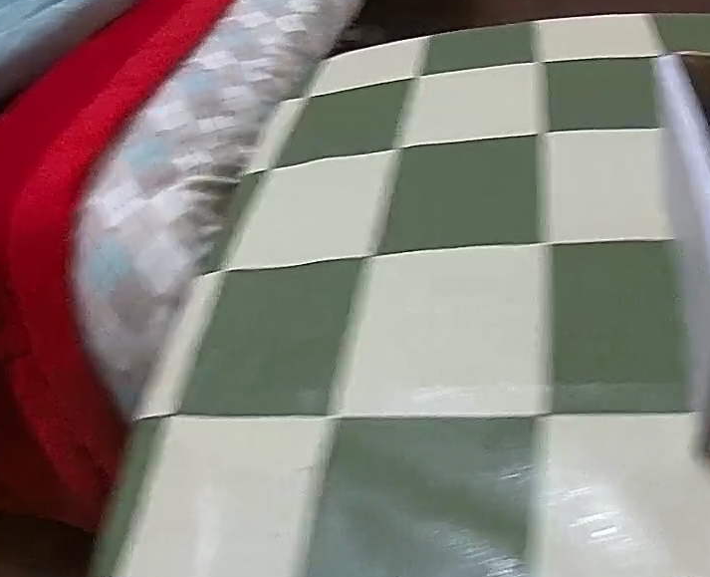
How long would a straight line from the point at (419, 161) to the point at (667, 289) be? Give it in centimeters.
14.0 centimeters
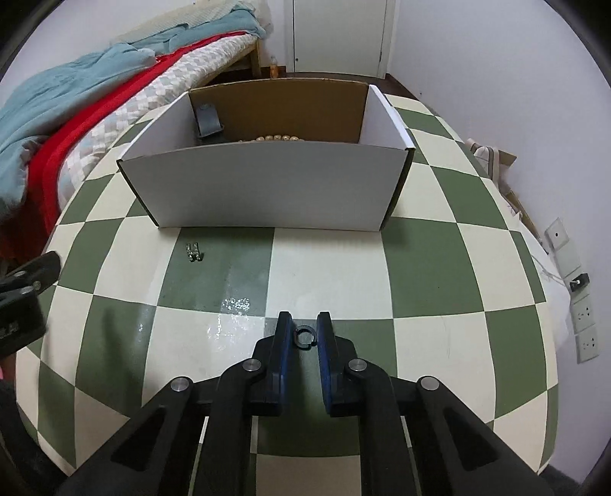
How long would a straight line from the point at (142, 324) to the point at (121, 176) be? Give it in centimeters.
20.2 centimeters
